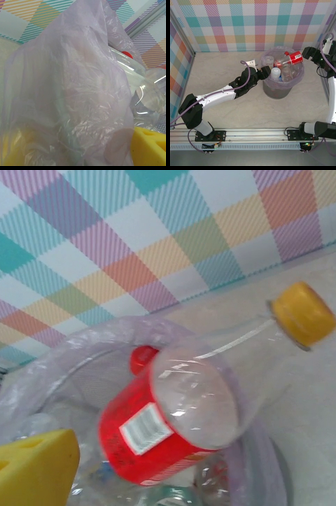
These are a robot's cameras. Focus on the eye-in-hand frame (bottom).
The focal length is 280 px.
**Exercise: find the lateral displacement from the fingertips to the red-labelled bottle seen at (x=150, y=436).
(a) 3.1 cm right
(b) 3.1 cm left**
b

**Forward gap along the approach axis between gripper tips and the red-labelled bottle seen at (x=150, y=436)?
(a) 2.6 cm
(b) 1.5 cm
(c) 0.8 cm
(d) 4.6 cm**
d

